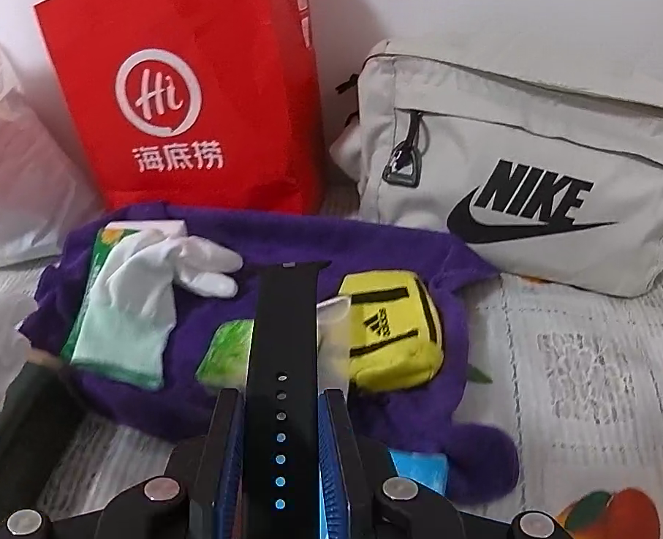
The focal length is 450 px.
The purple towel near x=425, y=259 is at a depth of 359 mm.
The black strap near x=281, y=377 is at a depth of 128 mm.
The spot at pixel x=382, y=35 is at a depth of 423 mm.
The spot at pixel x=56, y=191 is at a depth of 411 mm.
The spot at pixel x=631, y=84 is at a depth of 298 mm.
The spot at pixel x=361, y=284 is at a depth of 335 mm.
